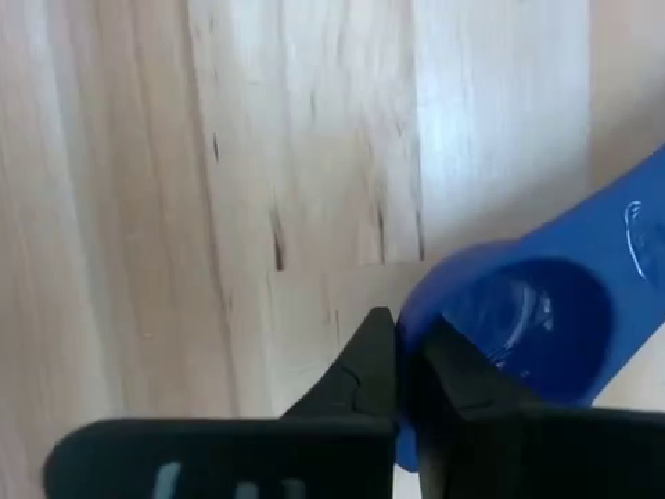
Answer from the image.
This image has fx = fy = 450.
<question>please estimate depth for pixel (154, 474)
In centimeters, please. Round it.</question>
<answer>3</answer>
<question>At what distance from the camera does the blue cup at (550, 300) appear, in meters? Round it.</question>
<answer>0.11</answer>
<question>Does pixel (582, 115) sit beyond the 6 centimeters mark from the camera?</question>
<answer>yes</answer>
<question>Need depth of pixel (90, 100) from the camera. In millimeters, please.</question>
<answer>107</answer>
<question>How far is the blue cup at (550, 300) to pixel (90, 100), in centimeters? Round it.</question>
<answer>12</answer>
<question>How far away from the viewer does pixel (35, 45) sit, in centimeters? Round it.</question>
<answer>10</answer>
